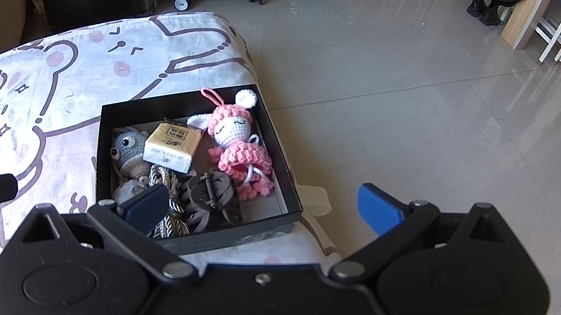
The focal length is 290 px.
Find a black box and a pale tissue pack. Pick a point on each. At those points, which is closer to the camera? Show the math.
Black box: pixel (234, 231), depth ≈ 25.6 cm
Pale tissue pack: pixel (172, 146), depth ≈ 30.8 cm
Depths: 25.6 < 30.8
Closer: black box
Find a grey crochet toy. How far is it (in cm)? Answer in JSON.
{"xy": [128, 152], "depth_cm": 30.9}
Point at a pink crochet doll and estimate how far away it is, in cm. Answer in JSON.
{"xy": [238, 140], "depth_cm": 35.3}
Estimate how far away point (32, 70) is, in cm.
45.3
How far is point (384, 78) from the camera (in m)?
0.795
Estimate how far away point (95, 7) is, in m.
0.764
